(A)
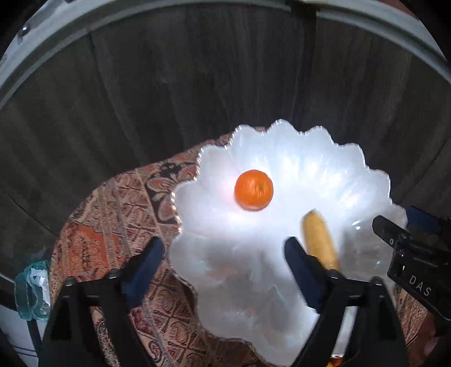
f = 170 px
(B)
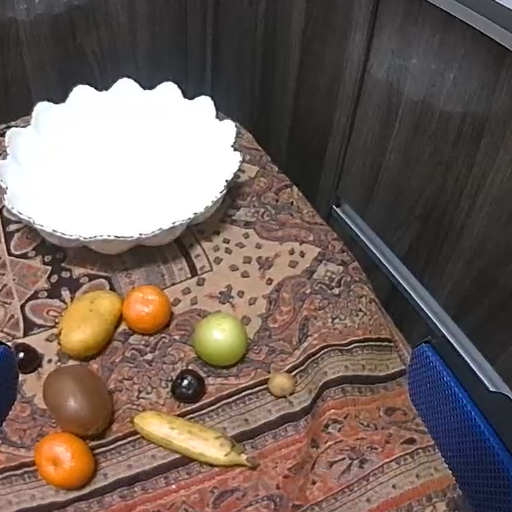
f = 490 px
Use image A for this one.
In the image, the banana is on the right.
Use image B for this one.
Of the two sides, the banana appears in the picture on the left.
